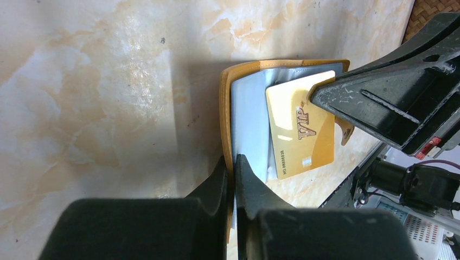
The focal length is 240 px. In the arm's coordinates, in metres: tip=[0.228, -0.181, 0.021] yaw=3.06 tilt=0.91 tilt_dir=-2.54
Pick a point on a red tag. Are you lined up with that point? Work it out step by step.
Red tag: pixel (431, 147)
Spot straight below the gripper: (222, 155)
Offset right in the picture ≈ 0.114 m
Offset up in the picture ≈ 0.000 m
Picture right, in the arm's axes = (cos(yaw), sin(yaw)) = (cos(3.06), sin(3.06)) = (-0.997, 0.082)
Picture up, in the arm's axes = (-sin(yaw), cos(yaw)) = (-0.082, -0.997)
Move = offset right * picture right + offset up * picture up = 0.114 * (-0.997, 0.082) + 0.000 * (-0.082, -0.997) = (-0.114, 0.009) m
Goal = tip + move = (0.228, -0.181) + (-0.114, 0.009) = (0.114, -0.172) m
Distance to move = sqrt((-0.114)^2 + 0.009^2) = 0.114 m
Lined up (within 0.02 m)? 0.114 >= 0.02, so no
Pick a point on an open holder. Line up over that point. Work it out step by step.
Open holder: pixel (225, 97)
Spot straight below the gripper: (222, 155)
Offset right in the picture ≈ -0.007 m
Offset up in the picture ≈ 0.042 m
Picture right, in the arm's axes = (cos(yaw), sin(yaw)) = (cos(3.06), sin(3.06)) = (-0.997, 0.082)
Picture up, in the arm's axes = (-sin(yaw), cos(yaw)) = (-0.082, -0.997)
Move = offset right * picture right + offset up * picture up = -0.007 * (-0.997, 0.082) + 0.042 * (-0.082, -0.997) = (0.004, -0.042) m
Goal = tip + move = (0.228, -0.181) + (0.004, -0.042) = (0.232, -0.223) m
Distance to move = sqrt(0.004^2 + (-0.042)^2) = 0.042 m
Lined up before moving (within 0.02 m)? 0.042 >= 0.02, so no
